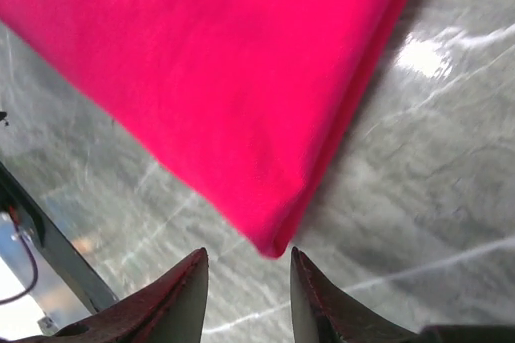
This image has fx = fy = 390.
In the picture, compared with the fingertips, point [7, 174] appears higher.
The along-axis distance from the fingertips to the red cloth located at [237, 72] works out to 0.035 m.
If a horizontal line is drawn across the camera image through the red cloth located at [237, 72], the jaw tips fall below it.
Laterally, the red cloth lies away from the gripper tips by 0.003 m left.
